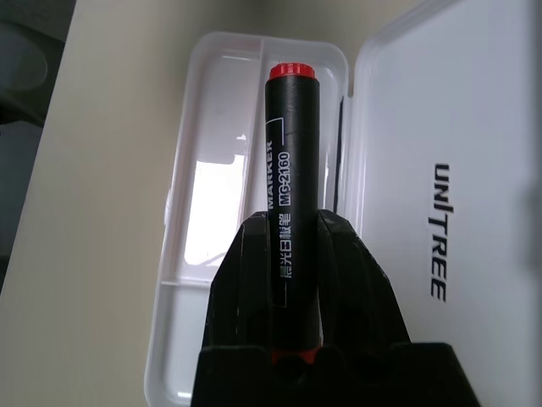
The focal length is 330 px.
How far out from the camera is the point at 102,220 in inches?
6.89

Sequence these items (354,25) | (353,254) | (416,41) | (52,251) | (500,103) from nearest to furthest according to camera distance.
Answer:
(353,254) < (500,103) < (416,41) < (52,251) < (354,25)

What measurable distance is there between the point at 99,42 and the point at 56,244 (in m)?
0.116

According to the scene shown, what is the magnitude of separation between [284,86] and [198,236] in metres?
0.095

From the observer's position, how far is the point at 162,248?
17.3 centimetres

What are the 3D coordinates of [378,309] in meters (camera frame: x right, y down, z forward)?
(0.025, 0.024, 0.076)

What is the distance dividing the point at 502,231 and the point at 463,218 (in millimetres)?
14

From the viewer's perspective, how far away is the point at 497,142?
0.115 meters

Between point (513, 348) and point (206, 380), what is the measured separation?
9.7 cm

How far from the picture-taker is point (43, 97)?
0.331 metres

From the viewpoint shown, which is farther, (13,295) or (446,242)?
(13,295)

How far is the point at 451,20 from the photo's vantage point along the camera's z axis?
0.137 meters

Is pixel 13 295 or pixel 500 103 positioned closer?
pixel 500 103

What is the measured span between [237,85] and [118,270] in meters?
0.117

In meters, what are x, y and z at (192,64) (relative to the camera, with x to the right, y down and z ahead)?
(-0.042, -0.078, 0.186)

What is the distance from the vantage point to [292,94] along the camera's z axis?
0.345 feet

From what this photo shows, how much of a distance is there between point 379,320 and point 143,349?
136mm

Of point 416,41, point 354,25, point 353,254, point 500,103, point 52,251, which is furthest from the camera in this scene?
point 354,25

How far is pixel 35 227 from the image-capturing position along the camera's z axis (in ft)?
0.570

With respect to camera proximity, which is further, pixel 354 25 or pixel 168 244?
pixel 354 25

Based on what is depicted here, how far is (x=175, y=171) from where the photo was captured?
0.177 meters

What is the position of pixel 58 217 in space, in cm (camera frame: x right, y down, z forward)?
(-11.0, 0.7, 17.5)

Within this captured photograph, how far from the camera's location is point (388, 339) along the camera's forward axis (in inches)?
2.74
